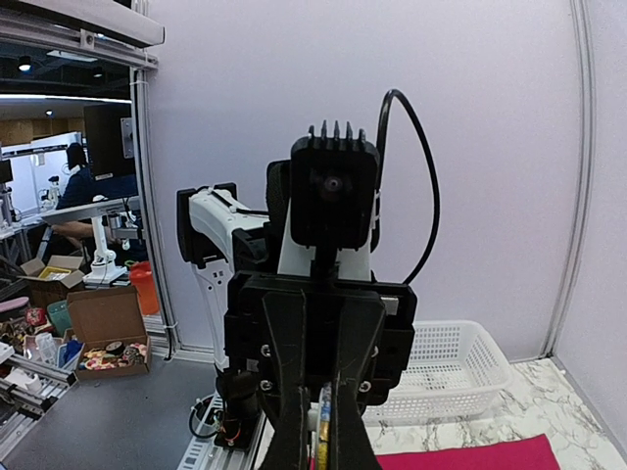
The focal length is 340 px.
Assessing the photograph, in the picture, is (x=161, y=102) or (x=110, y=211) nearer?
(x=161, y=102)

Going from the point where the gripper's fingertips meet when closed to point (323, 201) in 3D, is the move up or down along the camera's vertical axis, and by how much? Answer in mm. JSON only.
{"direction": "up", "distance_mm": 66}

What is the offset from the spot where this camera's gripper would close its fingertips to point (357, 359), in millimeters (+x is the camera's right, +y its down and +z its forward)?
(19, -3, 30)

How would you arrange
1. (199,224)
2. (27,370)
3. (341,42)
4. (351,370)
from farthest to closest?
(27,370), (341,42), (199,224), (351,370)

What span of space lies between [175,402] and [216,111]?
2.081 feet

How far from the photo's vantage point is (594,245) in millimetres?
588

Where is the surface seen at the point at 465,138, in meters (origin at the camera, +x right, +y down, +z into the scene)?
(0.334, -0.196, 0.632)

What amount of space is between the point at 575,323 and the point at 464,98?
24.22 inches

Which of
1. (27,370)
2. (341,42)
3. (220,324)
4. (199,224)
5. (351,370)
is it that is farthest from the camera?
(27,370)

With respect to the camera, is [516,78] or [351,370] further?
[516,78]

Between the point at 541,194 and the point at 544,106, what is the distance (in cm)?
20.2

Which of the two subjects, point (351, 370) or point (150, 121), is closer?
point (351, 370)

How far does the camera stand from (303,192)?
14.5 centimetres

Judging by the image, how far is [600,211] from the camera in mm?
564

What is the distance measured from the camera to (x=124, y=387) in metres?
0.662

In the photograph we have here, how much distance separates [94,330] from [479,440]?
94.8 cm

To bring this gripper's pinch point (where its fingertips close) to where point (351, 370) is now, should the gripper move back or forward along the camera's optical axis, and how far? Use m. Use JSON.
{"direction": "forward", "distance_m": 0.025}

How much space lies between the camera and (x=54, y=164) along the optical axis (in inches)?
126.66

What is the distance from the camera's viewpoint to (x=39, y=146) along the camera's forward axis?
10.220 ft

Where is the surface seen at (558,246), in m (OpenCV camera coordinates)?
(0.625, 0.033, 0.671)

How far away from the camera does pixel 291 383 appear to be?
112 millimetres

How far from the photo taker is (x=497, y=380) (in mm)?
556

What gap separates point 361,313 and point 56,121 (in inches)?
230.46

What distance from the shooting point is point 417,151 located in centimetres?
65.2

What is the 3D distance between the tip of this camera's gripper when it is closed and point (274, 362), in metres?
0.034

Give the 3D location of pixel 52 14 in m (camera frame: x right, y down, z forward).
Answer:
(-0.354, -0.306, 0.309)

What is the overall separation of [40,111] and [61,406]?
17.544 ft
